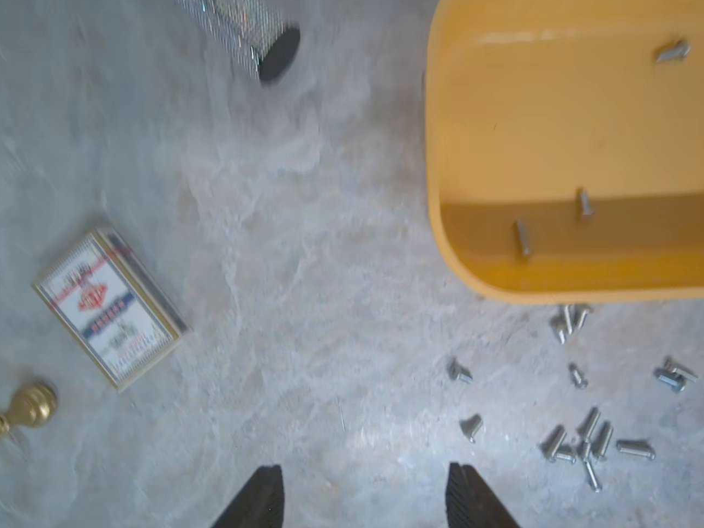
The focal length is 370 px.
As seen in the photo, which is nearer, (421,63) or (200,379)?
(421,63)

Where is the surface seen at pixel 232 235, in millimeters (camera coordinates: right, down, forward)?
(-81, -18, 255)

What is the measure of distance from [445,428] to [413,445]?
26 mm

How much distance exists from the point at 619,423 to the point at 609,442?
0.015m

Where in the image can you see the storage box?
[624, 281]

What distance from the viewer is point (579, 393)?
9.80 inches

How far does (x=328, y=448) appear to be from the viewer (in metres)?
0.268

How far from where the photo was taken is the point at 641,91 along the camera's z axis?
218 millimetres

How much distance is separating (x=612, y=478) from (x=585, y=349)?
0.094 metres

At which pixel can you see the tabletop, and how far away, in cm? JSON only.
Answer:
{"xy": [311, 244], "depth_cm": 25.2}

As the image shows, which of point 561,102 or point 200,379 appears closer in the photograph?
point 561,102

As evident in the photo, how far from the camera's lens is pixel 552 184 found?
0.761ft

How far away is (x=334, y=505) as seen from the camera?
27.2cm

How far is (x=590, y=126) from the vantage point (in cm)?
22.3

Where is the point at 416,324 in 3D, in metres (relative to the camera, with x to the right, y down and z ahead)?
(0.045, 0.040, 0.253)

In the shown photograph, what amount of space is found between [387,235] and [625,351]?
7.13 inches

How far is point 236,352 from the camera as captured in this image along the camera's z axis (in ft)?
0.867

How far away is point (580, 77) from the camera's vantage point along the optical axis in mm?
220

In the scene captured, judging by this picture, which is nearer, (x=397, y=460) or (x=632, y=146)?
(x=632, y=146)
